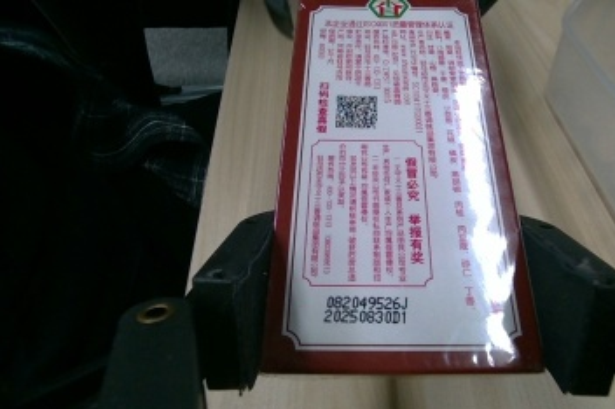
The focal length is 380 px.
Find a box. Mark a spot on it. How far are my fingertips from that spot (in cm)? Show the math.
Where the fingertips would meet: pixel (385, 231), depth ≈ 11.2 cm
Box: pixel (400, 294), depth ≈ 7.2 cm
Forward = object depth - fingertip depth = 7.2 - 11.2 = -4.0 cm
Right of the fingertips ≈ 0.0 cm
Down from the fingertips ≈ 1.0 cm
Distance = sqrt(forward^2 + right^2 + down^2) = sqrt((-4.0)^2 + 0.0^2 + 1.0^2) = 4.1 cm
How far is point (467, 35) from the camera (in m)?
0.100
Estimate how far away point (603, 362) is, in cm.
6.4
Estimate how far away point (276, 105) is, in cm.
24.9
